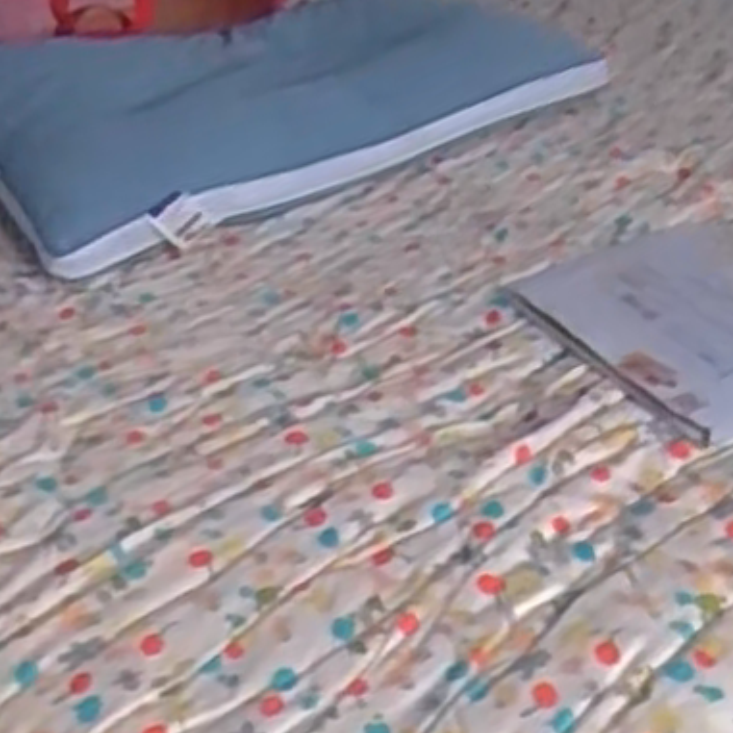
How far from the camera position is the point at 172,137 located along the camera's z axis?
1481mm

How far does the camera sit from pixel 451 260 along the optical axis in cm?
136.6

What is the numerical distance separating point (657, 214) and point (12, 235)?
2.340 feet

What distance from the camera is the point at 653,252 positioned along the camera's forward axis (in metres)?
1.32

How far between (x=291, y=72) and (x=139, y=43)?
21.8 cm

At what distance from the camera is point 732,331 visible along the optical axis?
118.8cm

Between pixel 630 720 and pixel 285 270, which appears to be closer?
pixel 630 720

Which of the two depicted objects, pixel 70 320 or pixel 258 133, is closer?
pixel 70 320

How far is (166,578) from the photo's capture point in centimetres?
100.8

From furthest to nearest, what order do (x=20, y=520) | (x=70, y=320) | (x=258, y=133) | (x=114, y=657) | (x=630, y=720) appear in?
(x=258, y=133)
(x=70, y=320)
(x=20, y=520)
(x=114, y=657)
(x=630, y=720)

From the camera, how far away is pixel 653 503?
1.01m

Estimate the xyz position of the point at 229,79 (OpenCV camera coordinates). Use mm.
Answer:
(-163, -344, 1611)

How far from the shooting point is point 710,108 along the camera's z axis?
1557 millimetres

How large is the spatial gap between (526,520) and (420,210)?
0.56m

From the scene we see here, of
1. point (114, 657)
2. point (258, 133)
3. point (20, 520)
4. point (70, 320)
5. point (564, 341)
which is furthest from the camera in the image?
point (258, 133)

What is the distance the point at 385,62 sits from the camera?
1.62m

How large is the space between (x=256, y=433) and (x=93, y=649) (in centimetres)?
25.0

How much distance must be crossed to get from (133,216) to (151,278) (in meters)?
0.07

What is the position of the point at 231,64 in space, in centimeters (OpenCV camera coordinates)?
(-16.5, -37.2, 165.3)

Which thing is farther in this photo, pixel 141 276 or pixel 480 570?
pixel 141 276

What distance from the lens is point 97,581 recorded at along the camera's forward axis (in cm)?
101.6

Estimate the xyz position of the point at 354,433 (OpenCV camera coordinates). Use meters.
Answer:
(-0.009, 0.055, 1.126)

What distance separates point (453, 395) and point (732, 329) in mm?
258
